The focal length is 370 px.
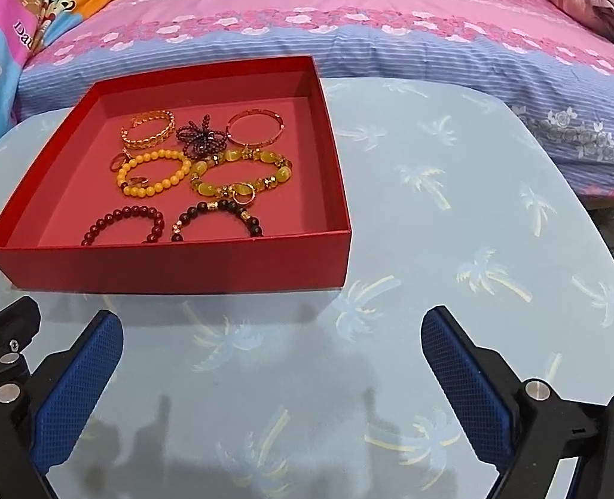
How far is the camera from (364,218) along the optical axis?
0.851 feet

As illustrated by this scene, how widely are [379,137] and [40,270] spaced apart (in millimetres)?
293

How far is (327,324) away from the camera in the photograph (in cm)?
21.0

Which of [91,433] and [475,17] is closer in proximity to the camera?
[91,433]

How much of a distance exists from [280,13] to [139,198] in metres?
0.391

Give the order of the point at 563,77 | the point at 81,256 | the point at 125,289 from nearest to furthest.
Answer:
1. the point at 81,256
2. the point at 125,289
3. the point at 563,77

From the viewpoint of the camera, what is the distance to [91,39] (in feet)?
1.524

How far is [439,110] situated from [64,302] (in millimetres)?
382

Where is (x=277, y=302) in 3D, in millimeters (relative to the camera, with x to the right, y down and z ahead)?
(-17, 31, 219)

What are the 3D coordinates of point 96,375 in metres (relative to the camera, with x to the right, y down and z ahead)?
(-0.056, 0.036, 0.085)

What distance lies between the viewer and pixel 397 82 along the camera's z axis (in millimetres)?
395

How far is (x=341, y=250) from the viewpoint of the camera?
0.193m

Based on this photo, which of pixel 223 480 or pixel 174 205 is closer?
pixel 223 480

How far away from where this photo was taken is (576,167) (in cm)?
45.8

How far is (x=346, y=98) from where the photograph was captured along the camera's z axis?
0.368 meters

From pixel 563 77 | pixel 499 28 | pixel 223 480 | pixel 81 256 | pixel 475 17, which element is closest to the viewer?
pixel 223 480

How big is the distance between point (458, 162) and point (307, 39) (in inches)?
9.96

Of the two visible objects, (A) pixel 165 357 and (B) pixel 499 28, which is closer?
(A) pixel 165 357

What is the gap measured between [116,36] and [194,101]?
26.6cm

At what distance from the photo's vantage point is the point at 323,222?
25.6 centimetres

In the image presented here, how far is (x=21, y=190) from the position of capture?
0.724ft

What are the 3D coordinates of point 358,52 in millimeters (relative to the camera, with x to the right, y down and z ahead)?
(69, -242, 412)

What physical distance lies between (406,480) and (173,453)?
0.117 m
